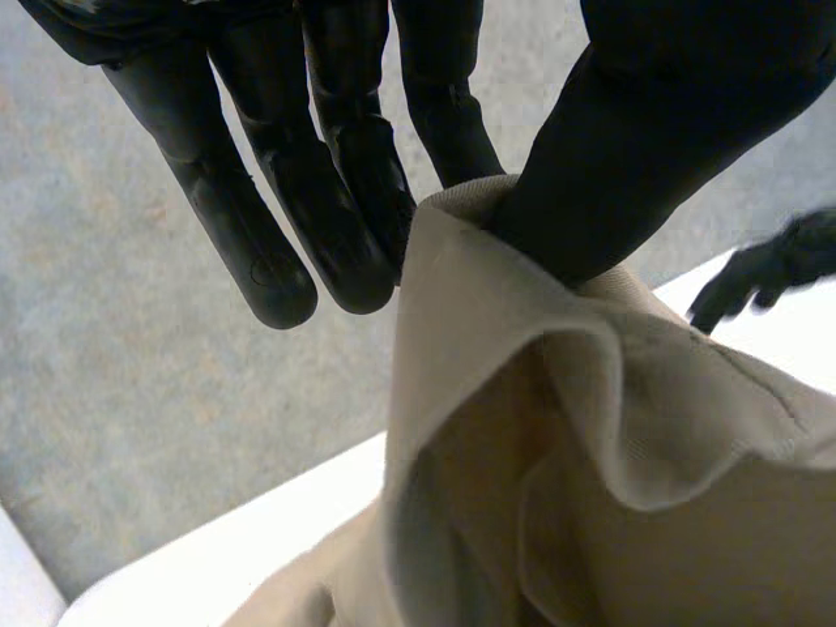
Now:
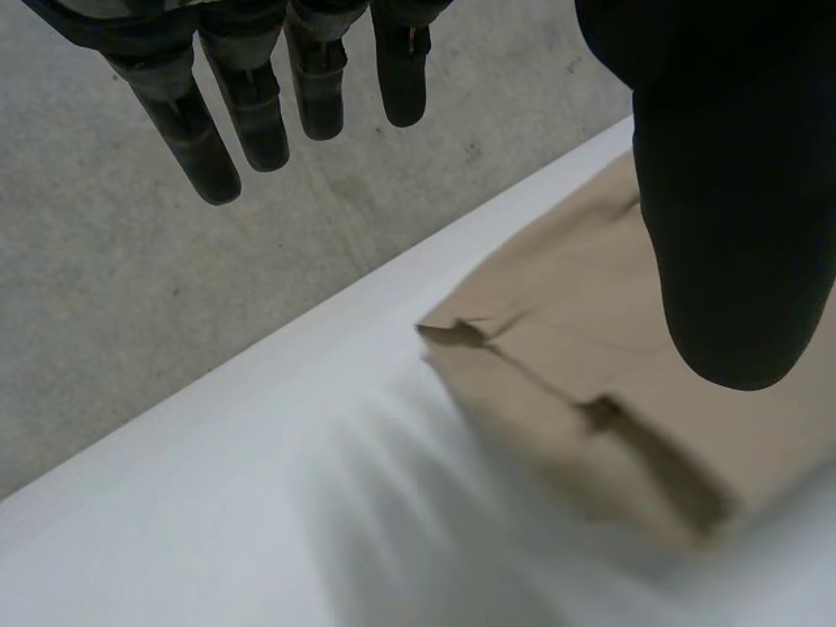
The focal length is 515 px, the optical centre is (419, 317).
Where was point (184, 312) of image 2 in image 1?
[291, 422]
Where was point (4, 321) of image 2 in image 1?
[162, 420]
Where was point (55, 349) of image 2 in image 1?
[193, 444]
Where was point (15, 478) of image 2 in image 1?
[147, 544]
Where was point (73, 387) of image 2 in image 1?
[200, 475]
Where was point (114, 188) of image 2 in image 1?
[254, 324]
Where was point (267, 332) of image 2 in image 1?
[353, 443]
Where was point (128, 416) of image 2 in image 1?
[237, 502]
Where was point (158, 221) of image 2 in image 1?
[282, 349]
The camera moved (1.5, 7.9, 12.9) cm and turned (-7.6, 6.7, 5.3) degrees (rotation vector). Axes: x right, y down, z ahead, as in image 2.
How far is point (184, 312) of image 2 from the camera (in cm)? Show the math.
Same point in image 1: (291, 422)
Lens distortion: small
With the camera's turn undone = (291, 422) rotated by (7.6, -6.7, -5.3) degrees = (236, 369)
Shift in y = 369 - 312 = 57 px
Pixels from centre = 369 - 317 = 52 px
Depth = (focal length × move down - pixels from centre × move ahead) / shift = (515 × 7.9 - 52 × 12.9) / 57 = (4068.5 - 670.8) / 57 = 3397.7 / 57 = 59.6 cm
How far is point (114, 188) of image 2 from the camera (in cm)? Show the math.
Same point in image 1: (254, 324)
Lens distortion: small
With the camera's turn undone = (254, 324) rotated by (7.6, -6.7, -5.3) degrees = (182, 273)
Shift in y = 273 - 188 = 85 px
Pixels from centre = 273 - 317 = -44 px
Depth = (focal length × move down - pixels from centre × move ahead) / shift = (515 × 7.9 - (-44) × 12.9) / 85 = (4068.5 - (-567.6)) / 85 = 4636.1 / 85 = 54.5 cm
